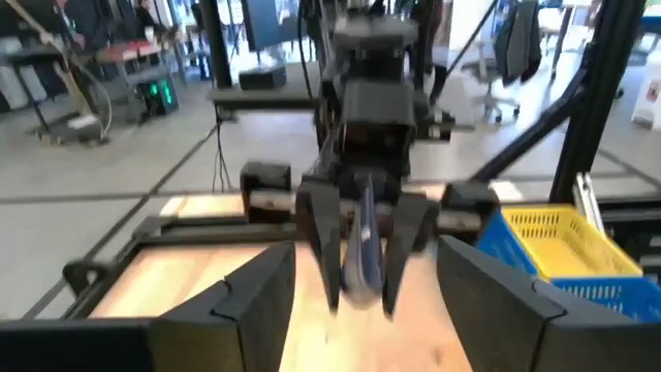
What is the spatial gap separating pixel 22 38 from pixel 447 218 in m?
5.105

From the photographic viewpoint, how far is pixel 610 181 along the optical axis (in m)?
2.305

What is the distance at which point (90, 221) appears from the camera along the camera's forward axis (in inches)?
92.08

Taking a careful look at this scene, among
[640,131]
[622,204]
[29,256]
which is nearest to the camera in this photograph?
[622,204]

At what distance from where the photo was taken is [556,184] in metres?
0.535

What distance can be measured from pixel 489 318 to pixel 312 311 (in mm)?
402

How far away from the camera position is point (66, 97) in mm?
4471

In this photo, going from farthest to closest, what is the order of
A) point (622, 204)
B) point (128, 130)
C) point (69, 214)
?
point (128, 130), point (69, 214), point (622, 204)

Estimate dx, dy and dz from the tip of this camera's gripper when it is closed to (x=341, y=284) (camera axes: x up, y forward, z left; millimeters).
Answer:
(-36, 83, 6)

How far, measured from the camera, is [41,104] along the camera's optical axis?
15.053ft

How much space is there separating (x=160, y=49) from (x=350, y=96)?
18.323ft

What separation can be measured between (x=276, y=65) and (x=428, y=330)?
0.896 metres

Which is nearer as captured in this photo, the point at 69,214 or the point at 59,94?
the point at 69,214

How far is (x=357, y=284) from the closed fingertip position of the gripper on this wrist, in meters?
0.069

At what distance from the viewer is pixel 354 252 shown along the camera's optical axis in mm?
175

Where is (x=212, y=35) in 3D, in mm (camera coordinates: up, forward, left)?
(456, 986, 359)

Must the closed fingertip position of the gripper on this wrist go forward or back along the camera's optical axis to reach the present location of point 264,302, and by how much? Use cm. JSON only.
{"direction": "back", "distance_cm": 3.6}

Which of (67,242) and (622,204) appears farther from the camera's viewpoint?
(67,242)

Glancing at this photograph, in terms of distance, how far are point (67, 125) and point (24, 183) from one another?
126.7 centimetres

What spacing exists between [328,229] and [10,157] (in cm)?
485.3

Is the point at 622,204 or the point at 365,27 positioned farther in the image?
the point at 622,204

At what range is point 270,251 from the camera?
0.094 metres

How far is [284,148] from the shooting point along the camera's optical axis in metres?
3.252

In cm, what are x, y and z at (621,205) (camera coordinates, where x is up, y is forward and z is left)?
(-2.8, 59.0, -51.3)

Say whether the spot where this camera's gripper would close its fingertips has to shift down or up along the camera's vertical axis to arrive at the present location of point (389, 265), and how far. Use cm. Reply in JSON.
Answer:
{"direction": "down", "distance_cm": 2.6}

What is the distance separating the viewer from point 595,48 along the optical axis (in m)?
0.431

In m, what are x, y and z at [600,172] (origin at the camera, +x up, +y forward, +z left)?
(0.127, 2.430, -1.962)
